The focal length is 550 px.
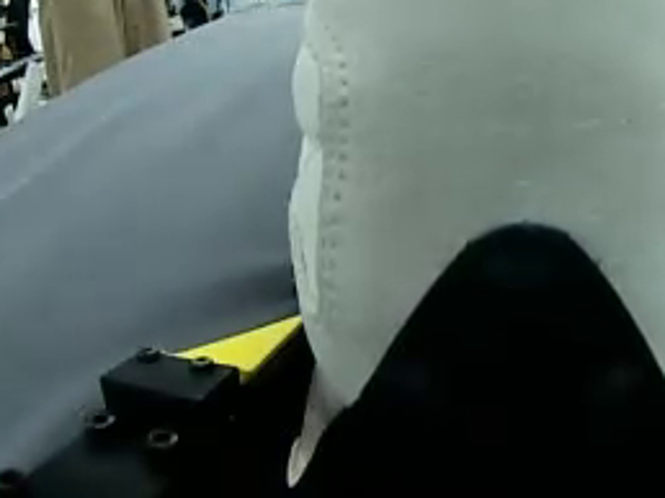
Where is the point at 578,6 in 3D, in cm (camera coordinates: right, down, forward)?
(3.1, -3.2, 6.0)

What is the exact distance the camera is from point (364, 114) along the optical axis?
2.89 inches

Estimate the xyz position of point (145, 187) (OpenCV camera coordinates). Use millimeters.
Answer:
(-95, -26, 262)

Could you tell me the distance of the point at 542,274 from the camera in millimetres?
66

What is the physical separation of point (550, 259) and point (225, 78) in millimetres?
407

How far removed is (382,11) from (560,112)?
0.093 feet

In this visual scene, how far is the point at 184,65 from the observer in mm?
501

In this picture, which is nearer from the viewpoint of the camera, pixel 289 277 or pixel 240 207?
pixel 289 277

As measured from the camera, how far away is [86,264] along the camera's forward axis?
0.207m

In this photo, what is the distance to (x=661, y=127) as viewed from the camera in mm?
63

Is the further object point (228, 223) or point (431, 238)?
point (228, 223)

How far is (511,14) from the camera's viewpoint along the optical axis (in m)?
0.063

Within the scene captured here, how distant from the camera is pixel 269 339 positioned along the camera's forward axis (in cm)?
10.9

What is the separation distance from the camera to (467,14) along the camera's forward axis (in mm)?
65

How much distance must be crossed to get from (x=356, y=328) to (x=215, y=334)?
0.089 metres

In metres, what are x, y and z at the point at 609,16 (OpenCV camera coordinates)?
(0.036, -0.030, 0.060)

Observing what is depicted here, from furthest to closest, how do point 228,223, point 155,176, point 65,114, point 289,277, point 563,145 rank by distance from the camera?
point 65,114, point 155,176, point 228,223, point 289,277, point 563,145

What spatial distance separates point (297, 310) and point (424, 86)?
0.349 ft

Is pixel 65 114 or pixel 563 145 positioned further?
pixel 65 114

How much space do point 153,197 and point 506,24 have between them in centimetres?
21.7

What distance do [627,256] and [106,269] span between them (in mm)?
187

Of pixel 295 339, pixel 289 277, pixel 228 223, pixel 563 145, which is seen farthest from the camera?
pixel 228 223

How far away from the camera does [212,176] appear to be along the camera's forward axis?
261 mm
